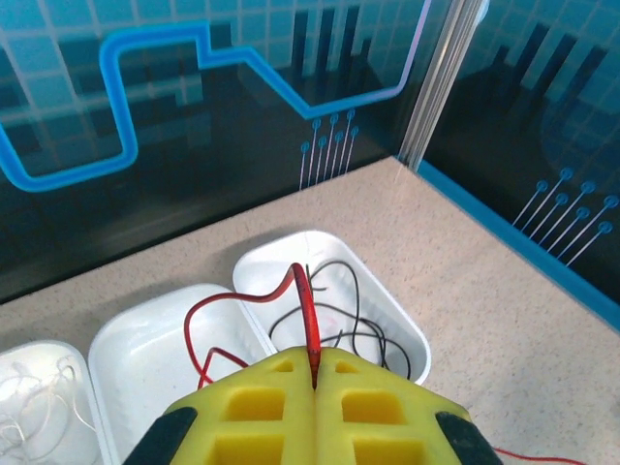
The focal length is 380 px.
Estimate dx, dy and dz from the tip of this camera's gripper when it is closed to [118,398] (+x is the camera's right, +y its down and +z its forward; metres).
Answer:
(-0.203, 0.142, 0.302)

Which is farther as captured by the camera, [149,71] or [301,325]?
[301,325]

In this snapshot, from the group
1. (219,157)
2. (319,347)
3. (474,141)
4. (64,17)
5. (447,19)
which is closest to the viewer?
(319,347)

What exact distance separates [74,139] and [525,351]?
618 millimetres

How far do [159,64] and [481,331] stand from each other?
0.530 m

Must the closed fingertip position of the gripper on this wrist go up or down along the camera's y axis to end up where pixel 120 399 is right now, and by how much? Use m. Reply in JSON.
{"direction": "down", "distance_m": 0.144}

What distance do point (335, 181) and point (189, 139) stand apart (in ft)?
1.004

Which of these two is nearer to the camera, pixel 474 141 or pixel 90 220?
pixel 90 220

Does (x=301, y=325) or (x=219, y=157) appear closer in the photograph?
(x=301, y=325)

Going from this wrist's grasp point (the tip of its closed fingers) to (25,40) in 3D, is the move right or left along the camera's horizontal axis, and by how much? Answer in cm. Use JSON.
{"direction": "left", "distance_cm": 24.8}

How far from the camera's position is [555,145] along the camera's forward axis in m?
0.593

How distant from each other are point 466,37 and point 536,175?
262 mm

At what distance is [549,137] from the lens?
59.5 cm

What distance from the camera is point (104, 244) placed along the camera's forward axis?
509mm

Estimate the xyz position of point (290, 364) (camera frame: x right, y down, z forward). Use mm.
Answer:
(-4, 29, 82)

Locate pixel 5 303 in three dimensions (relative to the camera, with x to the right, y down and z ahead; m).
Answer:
(-0.389, 0.091, 0.476)

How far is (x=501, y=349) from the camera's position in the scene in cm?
51.0

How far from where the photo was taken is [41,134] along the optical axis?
0.377 m

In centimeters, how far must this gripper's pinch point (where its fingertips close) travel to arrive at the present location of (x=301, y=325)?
41.1

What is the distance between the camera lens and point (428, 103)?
0.723m

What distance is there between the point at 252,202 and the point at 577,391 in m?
0.535

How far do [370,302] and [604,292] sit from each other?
42.0 centimetres

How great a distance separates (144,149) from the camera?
0.458 m

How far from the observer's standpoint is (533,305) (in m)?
0.569

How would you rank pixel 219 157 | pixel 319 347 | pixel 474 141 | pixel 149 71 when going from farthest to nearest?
pixel 474 141, pixel 219 157, pixel 149 71, pixel 319 347

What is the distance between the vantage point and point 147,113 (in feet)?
1.415

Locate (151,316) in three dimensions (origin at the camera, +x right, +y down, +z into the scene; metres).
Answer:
(-0.181, 0.096, 0.430)
